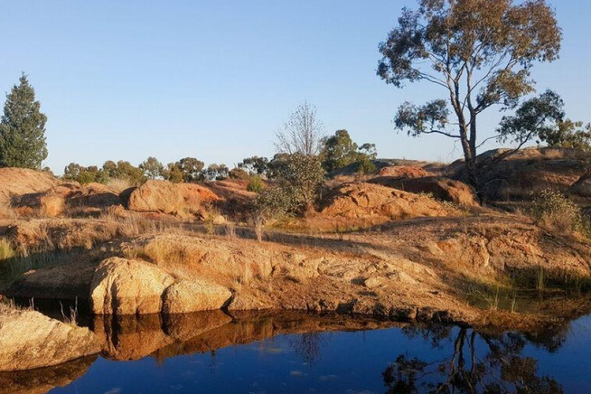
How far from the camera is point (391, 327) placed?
31.7ft

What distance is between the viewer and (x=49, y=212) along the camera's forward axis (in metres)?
22.3

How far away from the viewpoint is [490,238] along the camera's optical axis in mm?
14338

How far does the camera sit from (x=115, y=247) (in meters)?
12.4

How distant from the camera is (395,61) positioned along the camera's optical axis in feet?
92.7

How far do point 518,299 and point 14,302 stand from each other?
32.9ft

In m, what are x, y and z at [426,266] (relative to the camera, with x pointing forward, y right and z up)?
(12.77, 2.94, -1.55)

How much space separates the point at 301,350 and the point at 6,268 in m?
8.84

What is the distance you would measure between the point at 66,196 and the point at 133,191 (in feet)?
14.0

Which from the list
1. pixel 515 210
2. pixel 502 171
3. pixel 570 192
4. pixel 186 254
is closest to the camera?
pixel 186 254

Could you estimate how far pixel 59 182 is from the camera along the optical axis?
30494mm

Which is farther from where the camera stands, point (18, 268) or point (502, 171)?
point (502, 171)

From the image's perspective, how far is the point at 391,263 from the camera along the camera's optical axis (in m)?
12.3

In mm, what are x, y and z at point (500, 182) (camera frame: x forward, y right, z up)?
(29843, 10745, 733)

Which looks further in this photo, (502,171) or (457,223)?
(502,171)

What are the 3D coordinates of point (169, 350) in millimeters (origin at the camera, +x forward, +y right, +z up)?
(8696, -1900, -2311)

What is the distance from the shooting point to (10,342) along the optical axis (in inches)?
317

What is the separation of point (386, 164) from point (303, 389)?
4009 centimetres

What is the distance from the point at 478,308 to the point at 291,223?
1010cm

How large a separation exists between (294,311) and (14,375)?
471 cm

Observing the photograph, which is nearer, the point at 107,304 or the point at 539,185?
the point at 107,304

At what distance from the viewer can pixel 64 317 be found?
9838mm

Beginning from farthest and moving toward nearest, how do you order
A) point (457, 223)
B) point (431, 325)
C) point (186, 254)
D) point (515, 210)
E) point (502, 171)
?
point (502, 171) → point (515, 210) → point (457, 223) → point (186, 254) → point (431, 325)
